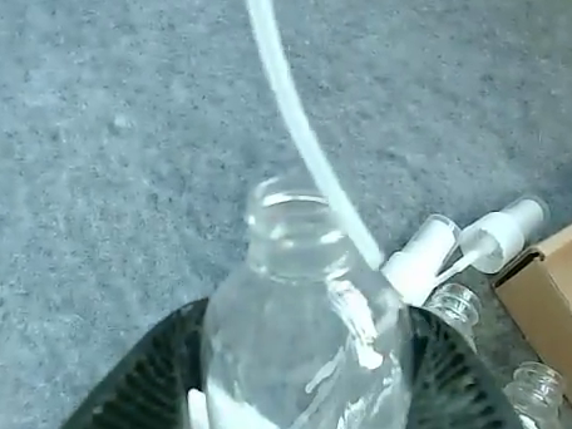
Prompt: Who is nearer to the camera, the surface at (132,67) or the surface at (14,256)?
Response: The surface at (14,256).

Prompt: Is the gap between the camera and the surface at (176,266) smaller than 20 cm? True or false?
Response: False.

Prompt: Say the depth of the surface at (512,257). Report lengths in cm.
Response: About 23.6 cm.

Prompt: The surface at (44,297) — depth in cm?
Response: About 22.7 cm.

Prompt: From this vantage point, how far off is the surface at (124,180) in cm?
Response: About 25.3 cm.

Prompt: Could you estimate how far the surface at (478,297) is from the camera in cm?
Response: About 24.3 cm.

